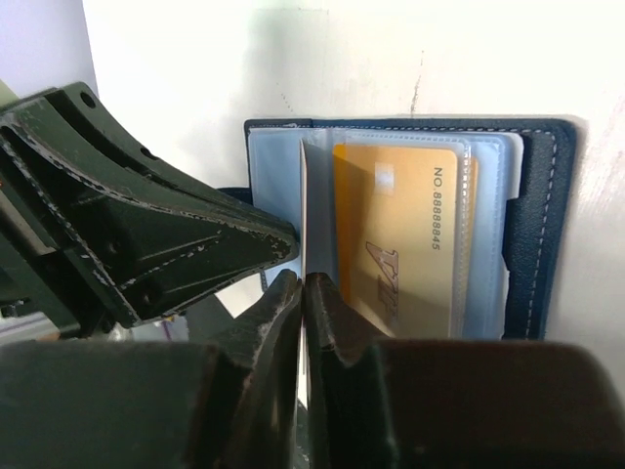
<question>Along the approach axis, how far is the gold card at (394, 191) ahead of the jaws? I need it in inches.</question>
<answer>0.4 in</answer>
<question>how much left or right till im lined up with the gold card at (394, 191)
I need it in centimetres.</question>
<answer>Right by 3.0 cm</answer>
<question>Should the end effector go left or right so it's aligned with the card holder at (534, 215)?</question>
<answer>Right</answer>
